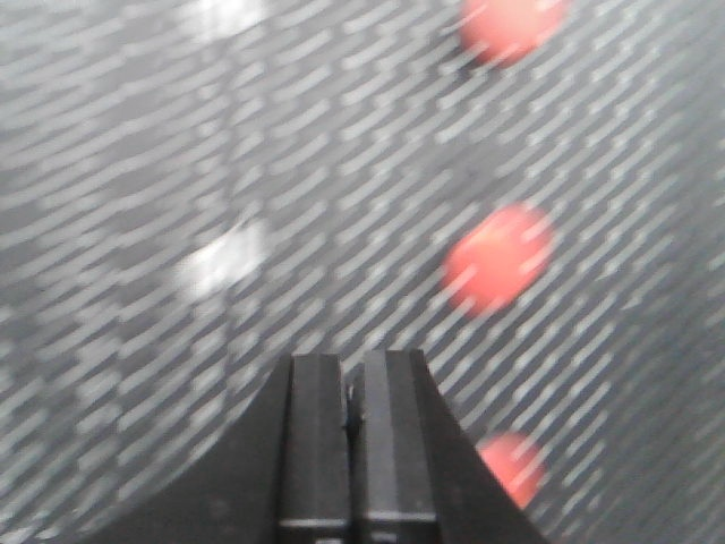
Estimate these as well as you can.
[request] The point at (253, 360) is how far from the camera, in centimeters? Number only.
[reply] 26.0
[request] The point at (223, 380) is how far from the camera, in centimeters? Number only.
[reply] 25.7
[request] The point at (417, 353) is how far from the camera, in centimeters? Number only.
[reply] 11.0
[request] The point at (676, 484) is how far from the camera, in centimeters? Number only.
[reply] 31.8
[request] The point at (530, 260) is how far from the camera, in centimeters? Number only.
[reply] 26.6
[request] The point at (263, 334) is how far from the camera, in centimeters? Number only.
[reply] 26.0
